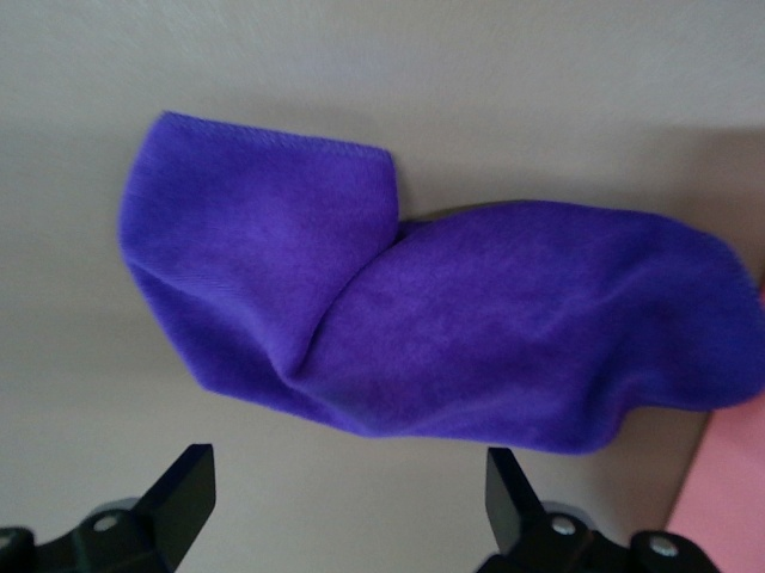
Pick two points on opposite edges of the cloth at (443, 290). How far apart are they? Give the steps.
Real size ≈ 11.1 cm
Endpoints: (409, 434), (463, 211)
Apparent size = √((463 − 409)² + (434 − 211)²) = 229 px
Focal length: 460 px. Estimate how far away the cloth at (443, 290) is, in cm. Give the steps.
Depth = focal length × real size ÷ apparent size = 460 × 11.1 ÷ 229 = 22.3 cm
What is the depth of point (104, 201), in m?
0.21
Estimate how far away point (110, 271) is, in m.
0.23
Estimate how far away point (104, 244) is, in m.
0.22
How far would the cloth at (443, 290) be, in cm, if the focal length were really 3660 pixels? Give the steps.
Depth = focal length × real size ÷ apparent size = 3660 × 11.1 ÷ 229 = 177.4 cm
